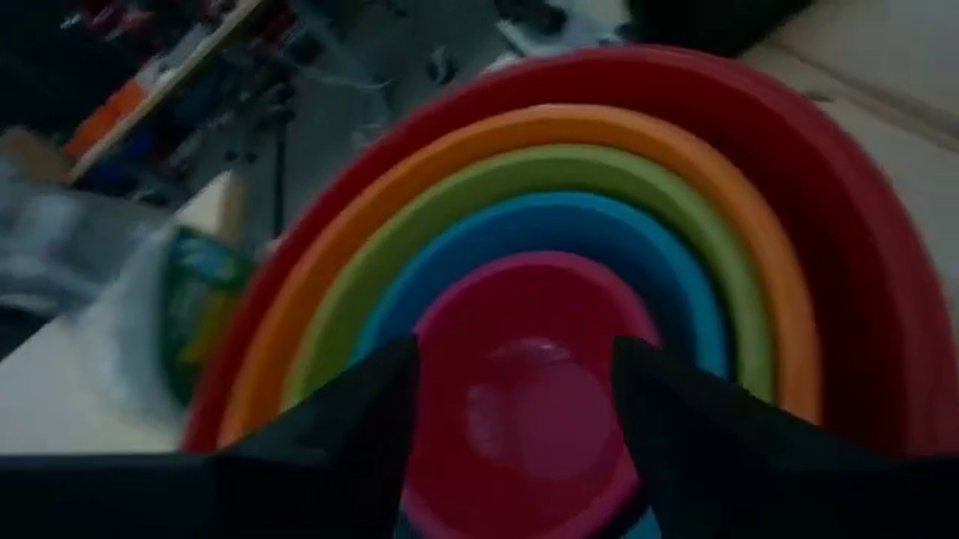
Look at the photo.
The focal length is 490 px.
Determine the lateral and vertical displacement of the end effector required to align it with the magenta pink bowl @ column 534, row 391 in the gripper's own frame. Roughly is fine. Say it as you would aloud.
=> One centimetre right, five centimetres down.
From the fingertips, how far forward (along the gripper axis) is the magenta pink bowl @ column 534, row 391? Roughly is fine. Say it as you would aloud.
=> Seven centimetres.
